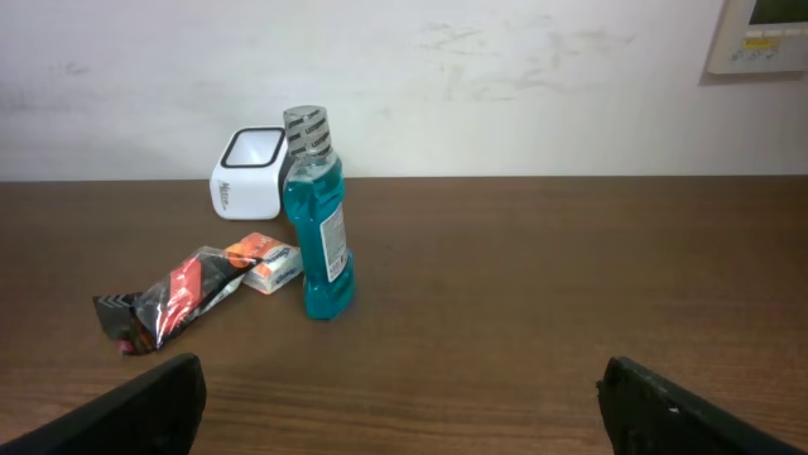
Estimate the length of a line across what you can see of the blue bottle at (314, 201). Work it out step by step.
Real size ≈ 17.7 cm
Edge pixels: (303, 106), (328, 319)
Size in pixels = √((328 − 303)² + (319 − 106)²) = 214 px
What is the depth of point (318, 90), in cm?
58.8
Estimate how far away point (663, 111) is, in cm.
55.9
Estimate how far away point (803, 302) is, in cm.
35.0
